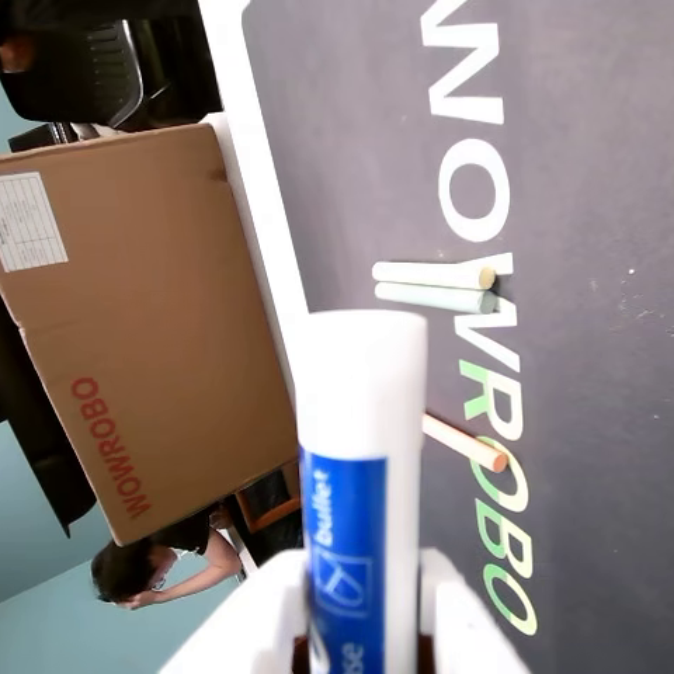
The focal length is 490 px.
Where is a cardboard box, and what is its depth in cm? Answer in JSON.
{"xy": [111, 239], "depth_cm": 44.8}
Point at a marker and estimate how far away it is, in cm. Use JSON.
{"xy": [458, 301], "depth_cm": 20.9}
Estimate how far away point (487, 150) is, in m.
0.18
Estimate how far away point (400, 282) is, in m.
0.25
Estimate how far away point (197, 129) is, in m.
0.46
